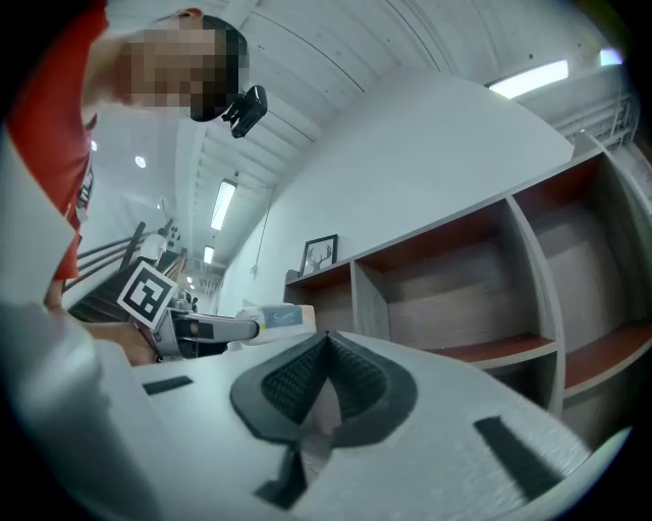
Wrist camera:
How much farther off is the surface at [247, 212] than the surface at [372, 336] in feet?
The gap is 7.5 feet.
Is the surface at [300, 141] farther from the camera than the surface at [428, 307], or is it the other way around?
The surface at [300, 141].
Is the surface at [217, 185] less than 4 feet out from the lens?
no
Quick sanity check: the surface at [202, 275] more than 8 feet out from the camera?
yes
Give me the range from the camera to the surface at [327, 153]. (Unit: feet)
It's 3.4 feet away.
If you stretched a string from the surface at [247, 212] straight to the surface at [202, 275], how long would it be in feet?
It comes to 12.2 feet.
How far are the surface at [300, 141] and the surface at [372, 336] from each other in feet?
Around 6.4 feet.
